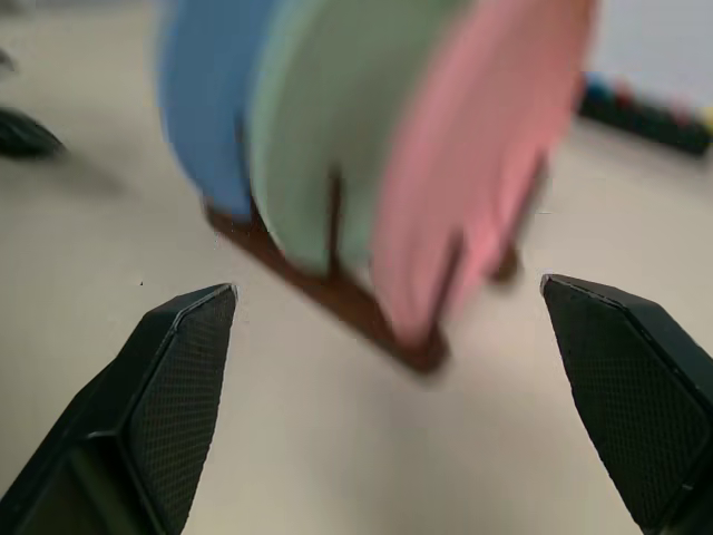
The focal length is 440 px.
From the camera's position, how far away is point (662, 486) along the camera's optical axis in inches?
2.50

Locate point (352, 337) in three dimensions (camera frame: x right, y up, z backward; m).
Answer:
(0.001, -0.043, -0.269)

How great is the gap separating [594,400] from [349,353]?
0.187 m

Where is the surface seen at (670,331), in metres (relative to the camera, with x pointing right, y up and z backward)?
(0.050, -0.010, -0.068)

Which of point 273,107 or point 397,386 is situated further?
point 397,386

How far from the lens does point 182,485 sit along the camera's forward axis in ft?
0.230

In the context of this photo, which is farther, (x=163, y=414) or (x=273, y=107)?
(x=273, y=107)

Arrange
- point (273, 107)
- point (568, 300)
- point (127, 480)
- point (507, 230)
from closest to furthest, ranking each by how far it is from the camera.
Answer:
point (127, 480) < point (568, 300) < point (273, 107) < point (507, 230)

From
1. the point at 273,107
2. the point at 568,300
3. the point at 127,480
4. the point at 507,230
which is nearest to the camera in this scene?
the point at 127,480

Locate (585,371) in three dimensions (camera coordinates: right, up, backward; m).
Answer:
(0.045, -0.020, -0.084)

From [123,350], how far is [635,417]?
0.081m

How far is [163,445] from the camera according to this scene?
64 millimetres

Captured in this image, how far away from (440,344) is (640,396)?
0.607 feet

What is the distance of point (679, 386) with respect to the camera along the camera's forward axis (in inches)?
2.38

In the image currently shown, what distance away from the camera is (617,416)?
2.90 inches

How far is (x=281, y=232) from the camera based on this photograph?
0.217m

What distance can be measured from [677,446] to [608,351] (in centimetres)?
1.8

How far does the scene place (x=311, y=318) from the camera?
278 mm

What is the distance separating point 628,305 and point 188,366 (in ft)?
0.245

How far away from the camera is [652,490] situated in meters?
0.065

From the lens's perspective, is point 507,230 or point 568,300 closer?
point 568,300

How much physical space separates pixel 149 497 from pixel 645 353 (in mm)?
76

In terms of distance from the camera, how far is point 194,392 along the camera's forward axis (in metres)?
0.077
